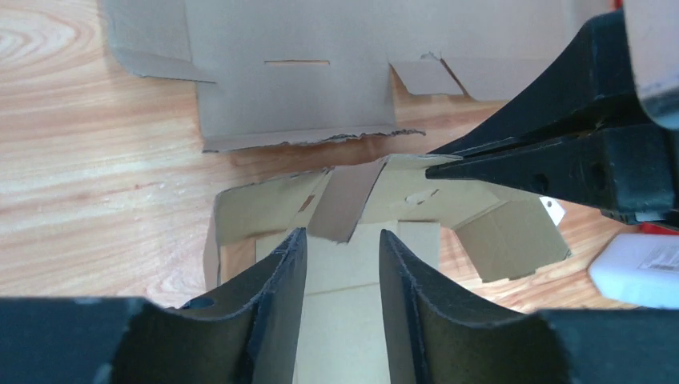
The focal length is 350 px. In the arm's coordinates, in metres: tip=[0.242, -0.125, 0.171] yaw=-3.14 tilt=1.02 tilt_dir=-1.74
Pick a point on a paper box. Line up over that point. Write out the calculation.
Paper box: pixel (288, 62)
Going straight down, the gripper lands at: (336, 235)
Offset right in the image ≈ -0.009 m
Offset up in the image ≈ 0.154 m
Image right, in the arm's axes = (cos(yaw), sin(yaw)) = (cos(-3.14), sin(-3.14)) = (-1.000, -0.002)
Image up, in the arm's axes = (-sin(yaw), cos(yaw)) = (0.002, -1.000)
Move = offset right × image right + offset up × image up = -0.009 × (-1.000, -0.002) + 0.154 × (0.002, -1.000) = (0.009, -0.154) m
Goal = tip + move = (0.242, -0.125) + (0.009, -0.154) = (0.251, -0.279) m
Length of the move = √(0.009² + (-0.154)²) = 0.154 m
Lined up before the move (within 0.02 m)? 0.154 ≥ 0.02, so no
